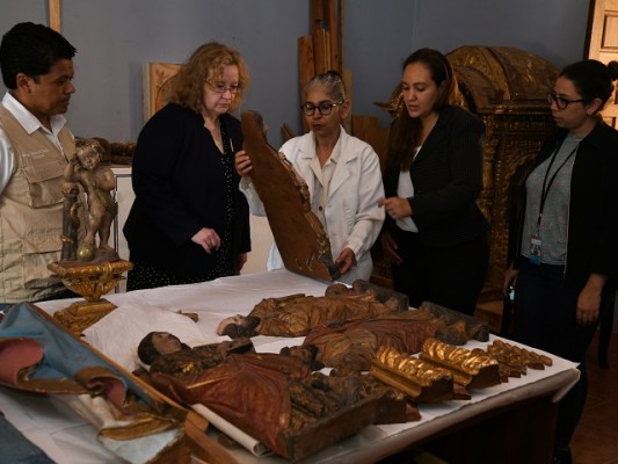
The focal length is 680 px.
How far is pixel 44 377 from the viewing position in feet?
5.31

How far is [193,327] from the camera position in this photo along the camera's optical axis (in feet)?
6.82

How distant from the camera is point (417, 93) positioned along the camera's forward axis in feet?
9.78

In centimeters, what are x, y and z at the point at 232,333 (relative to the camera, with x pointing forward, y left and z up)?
(210, 24, -31)

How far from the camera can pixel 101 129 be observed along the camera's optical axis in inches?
209

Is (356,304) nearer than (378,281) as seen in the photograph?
Yes

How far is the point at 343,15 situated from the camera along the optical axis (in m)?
6.39

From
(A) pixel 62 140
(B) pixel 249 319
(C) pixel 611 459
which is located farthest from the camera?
(C) pixel 611 459

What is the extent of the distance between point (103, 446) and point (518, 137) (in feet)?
13.8

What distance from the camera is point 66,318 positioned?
214 cm

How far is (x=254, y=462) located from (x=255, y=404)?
0.13 metres

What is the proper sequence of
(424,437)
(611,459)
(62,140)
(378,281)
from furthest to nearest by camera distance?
1. (378,281)
2. (611,459)
3. (62,140)
4. (424,437)

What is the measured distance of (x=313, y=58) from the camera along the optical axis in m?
6.25

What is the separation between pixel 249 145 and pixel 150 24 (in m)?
3.15

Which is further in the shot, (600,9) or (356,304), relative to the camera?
(600,9)

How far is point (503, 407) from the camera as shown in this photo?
5.90 feet

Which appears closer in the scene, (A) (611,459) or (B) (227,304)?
(B) (227,304)

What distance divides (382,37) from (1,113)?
195 inches

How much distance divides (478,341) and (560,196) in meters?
1.01

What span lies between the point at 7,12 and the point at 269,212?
10.2 feet

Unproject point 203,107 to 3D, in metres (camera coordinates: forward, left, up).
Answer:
(2.91, 0.45, 0.54)

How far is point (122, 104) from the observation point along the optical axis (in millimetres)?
5359

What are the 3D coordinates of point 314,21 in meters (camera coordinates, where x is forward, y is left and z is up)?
(6.27, -0.05, 1.95)
